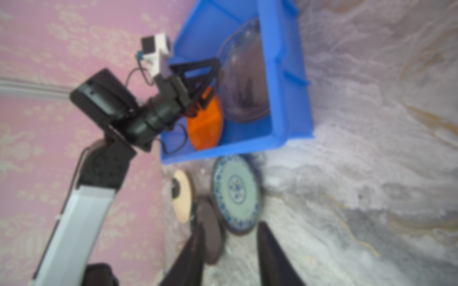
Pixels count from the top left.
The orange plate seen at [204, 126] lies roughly 0.323 m from the fingertips.
